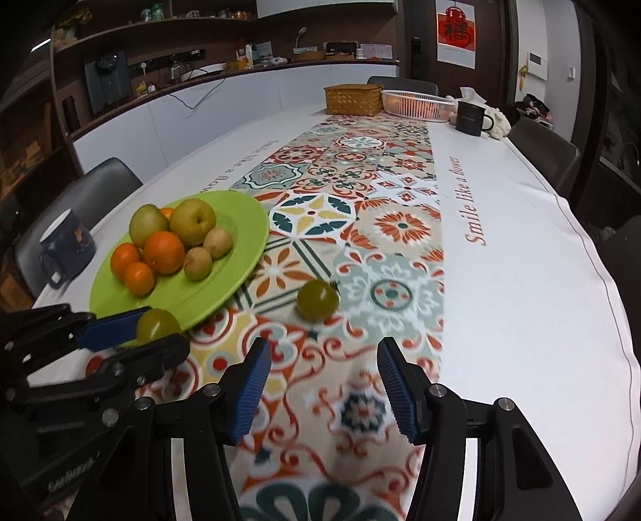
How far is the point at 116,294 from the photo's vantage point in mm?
189

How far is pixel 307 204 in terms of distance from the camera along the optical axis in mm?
279

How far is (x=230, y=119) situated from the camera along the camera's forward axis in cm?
116.7

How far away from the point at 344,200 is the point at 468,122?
1.877 ft

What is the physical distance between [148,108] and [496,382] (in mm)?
1304

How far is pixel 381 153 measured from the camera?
1.283 ft

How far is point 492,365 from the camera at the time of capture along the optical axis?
0.135 meters

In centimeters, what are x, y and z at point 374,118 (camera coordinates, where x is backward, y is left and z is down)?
(-62.2, -15.2, -47.4)

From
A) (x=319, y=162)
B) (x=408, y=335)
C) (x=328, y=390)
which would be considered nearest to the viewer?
(x=328, y=390)

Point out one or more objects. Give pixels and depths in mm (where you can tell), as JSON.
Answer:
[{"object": "wicker box", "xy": [353, 99], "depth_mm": 612}, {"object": "dark mug", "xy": [68, 249]}, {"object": "white basket", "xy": [417, 105], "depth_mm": 579}, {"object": "green plate", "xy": [236, 225], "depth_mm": 238}, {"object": "green plum", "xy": [157, 324], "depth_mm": 112}, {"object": "black mug", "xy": [473, 117], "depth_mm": 499}]

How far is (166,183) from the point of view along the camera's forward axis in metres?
0.406

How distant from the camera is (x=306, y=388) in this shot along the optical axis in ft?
0.459

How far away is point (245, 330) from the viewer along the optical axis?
0.171m

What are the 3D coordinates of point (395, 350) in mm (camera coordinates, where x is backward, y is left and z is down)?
(-105, -32, 34)

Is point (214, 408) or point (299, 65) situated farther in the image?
point (299, 65)

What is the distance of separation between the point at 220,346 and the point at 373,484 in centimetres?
13.5

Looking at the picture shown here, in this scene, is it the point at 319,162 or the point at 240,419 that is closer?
the point at 240,419

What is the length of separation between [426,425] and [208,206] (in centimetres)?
24.5
